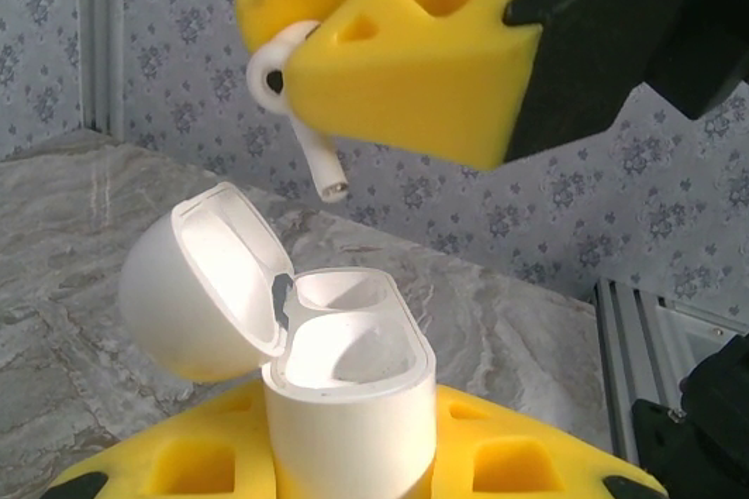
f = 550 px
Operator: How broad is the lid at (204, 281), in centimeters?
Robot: Around 2.0 centimeters, I'd say.
